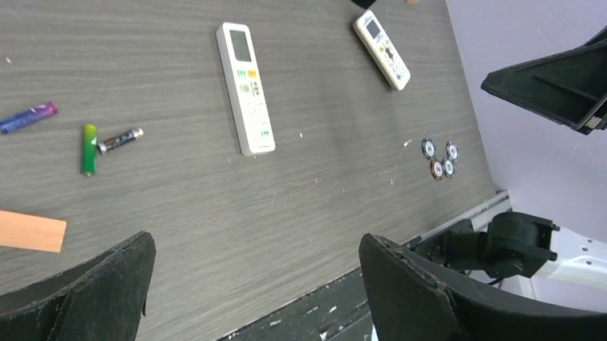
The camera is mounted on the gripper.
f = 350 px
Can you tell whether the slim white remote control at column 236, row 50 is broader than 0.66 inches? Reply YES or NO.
YES
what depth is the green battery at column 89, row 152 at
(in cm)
approximately 29.7 centimetres
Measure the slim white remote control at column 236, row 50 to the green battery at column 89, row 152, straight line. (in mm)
approximately 195 millimetres
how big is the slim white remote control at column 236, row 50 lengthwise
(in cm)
approximately 14.9 centimetres
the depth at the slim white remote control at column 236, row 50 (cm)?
approximately 38.9 centimetres
